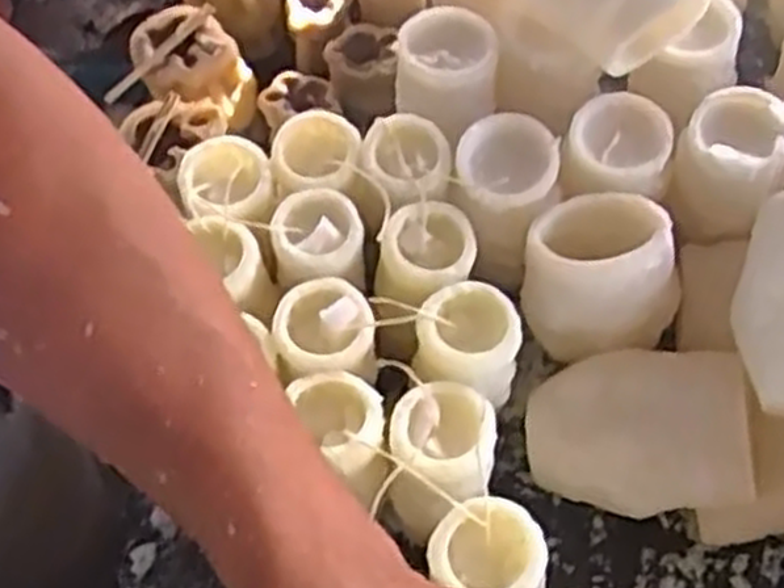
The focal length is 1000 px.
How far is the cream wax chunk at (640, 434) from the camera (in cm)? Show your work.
Edges: (524, 431), (749, 431)
True size ≈ 12.2 cm
Apparent size = 749 − 524 = 225 px
Distance = focal length × true size ÷ apparent size = 1000 × 12.2 ÷ 225 = 54.2 cm
